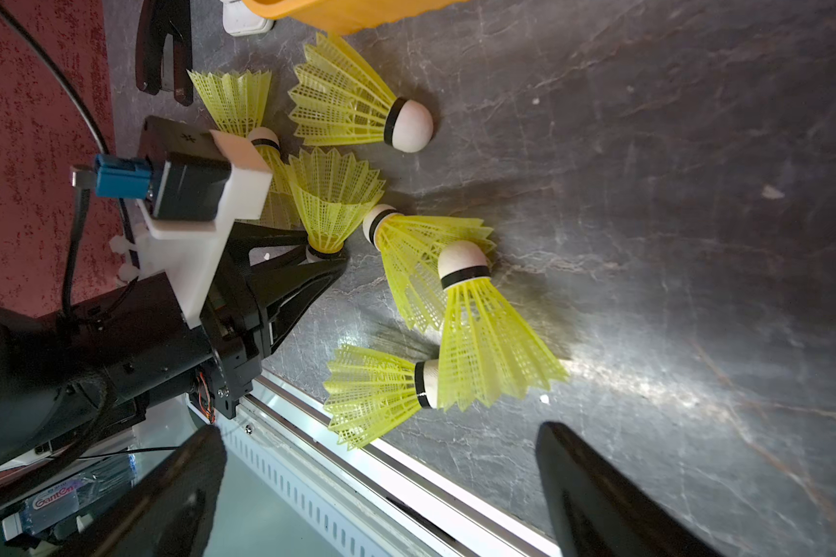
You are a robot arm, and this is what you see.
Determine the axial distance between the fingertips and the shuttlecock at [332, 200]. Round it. Approximately 14 centimetres.
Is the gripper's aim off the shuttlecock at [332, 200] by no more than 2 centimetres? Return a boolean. False
